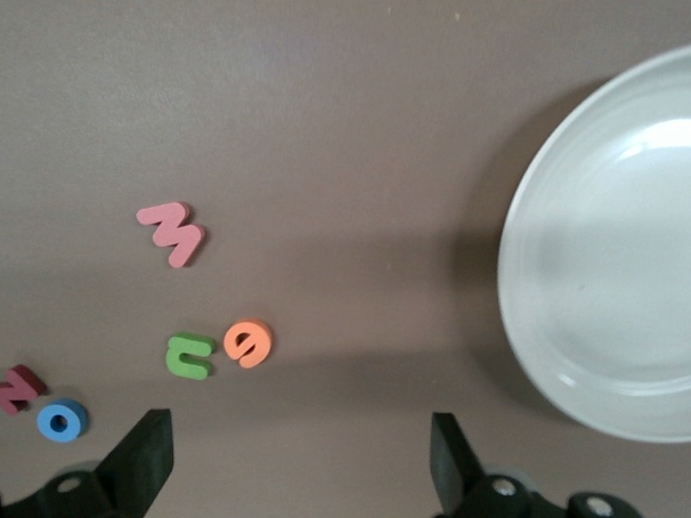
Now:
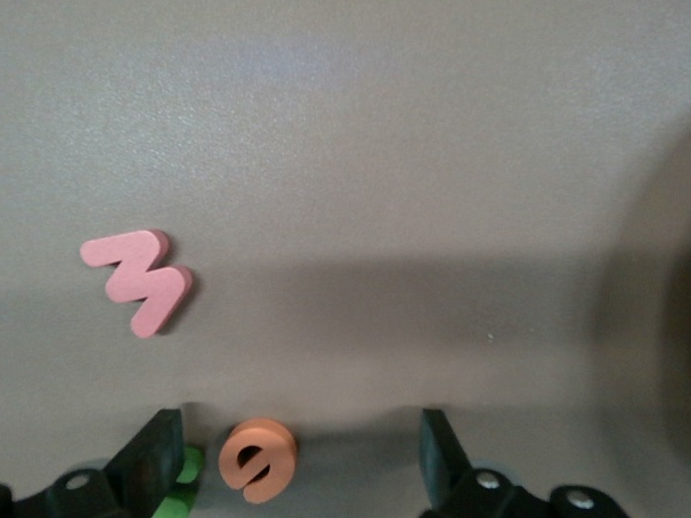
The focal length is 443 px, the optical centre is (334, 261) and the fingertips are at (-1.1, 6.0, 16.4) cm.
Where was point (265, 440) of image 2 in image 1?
[253, 329]
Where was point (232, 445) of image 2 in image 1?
[232, 331]
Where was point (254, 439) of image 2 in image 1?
[246, 329]
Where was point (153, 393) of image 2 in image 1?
[183, 303]
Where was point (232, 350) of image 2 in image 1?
[231, 276]
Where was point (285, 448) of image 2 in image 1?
[264, 334]
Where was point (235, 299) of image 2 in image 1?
[232, 244]
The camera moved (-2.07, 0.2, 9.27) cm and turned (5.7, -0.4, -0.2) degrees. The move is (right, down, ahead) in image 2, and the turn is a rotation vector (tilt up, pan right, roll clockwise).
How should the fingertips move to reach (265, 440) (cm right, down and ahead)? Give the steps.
Match in image 1: (253, 329)
Lens distortion: small
With the camera's turn undone = (253, 329) rotated by (-5.7, 0.4, 0.2) degrees = (254, 375)
Shift in y = 375 − 440 = -65 px
Pixels from centre = 375 − 261 = 114 px
Depth = (focal length × move down − pixels from centre × move ahead) ÷ shift = (443 × 0.2 − 114 × 9.27) ÷ (-65) = (88.6 − 1056.78) ÷ (-65) = -968.18 ÷ (-65) = 14.9 cm
Right of the camera = (x − centre x) × depth ÷ focal length = (265 − 334) × 14.9 ÷ 443 = -2.3 cm
Down from the camera = (y − centre y) × depth ÷ focal length = (440 − 261) × 14.9 ÷ 443 = 6.0 cm
From the fingertips = (right, down, depth) − fingertips = (-2.3, 6.0, 14.9) − (-1.1, 6.0, 16.4) = (-1.2, 0.0, -1.5) cm
Would closing now pinch that exact spot? yes
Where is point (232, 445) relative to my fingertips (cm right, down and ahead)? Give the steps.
Match in image 1: (232, 331)
Lens distortion: small
With the camera's turn undone = (232, 331) rotated by (-5.7, 0.4, 0.2) degrees = (233, 377)
Shift in y = 377 − 445 = -68 px
Pixels from centre = 377 − 261 = 116 px
Depth = (focal length × move down − pixels from centre × move ahead) ÷ shift = (443 × 0.2 − 116 × 9.27) ÷ (-68) = (88.6 − 1075.32) ÷ (-68) = -986.72 ÷ (-68) = 14.5 cm
Right of the camera = (x − centre x) × depth ÷ focal length = (232 − 334) × 14.5 ÷ 443 = -3.3 cm
Down from the camera = (y − centre y) × depth ÷ focal length = (445 − 261) × 14.5 ÷ 443 = 6.0 cm
From the fingertips = (right, down, depth) − fingertips = (-3.3, 6.0, 14.5) − (-1.1, 6.0, 16.4) = (-2.2, 0.0, -1.9) cm
Would closing now pinch that exact spot? maybe
